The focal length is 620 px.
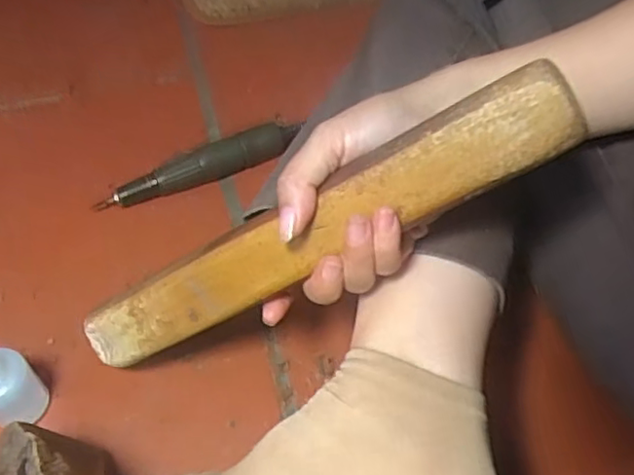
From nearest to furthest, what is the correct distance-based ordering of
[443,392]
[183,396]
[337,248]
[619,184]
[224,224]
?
[443,392] < [337,248] < [619,184] < [183,396] < [224,224]

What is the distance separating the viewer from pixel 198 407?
0.411 metres

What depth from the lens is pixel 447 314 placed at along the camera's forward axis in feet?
1.021

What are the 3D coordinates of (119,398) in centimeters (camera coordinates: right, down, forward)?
(-13.1, 10.7, 41.0)

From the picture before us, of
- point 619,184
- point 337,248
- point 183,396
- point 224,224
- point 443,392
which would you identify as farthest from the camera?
point 224,224

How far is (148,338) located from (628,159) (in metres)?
0.301

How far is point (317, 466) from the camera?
28.4cm

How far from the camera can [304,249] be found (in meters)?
0.316

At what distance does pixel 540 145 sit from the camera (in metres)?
0.260

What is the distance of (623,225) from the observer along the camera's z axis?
366mm

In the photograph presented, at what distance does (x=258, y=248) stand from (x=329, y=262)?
0.042 metres

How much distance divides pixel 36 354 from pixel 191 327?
146mm

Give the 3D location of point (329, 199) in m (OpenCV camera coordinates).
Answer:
(0.006, -0.019, 0.303)

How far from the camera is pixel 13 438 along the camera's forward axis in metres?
0.301

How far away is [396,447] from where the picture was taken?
266 millimetres

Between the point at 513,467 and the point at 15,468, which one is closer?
the point at 15,468

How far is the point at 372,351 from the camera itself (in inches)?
11.99

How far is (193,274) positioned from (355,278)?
0.097m

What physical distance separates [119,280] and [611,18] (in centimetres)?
36.4

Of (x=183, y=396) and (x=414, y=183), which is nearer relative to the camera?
(x=414, y=183)

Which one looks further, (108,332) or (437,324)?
(108,332)

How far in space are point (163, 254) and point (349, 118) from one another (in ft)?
0.757

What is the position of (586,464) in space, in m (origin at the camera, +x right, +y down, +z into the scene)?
(0.160, 0.135, 0.372)
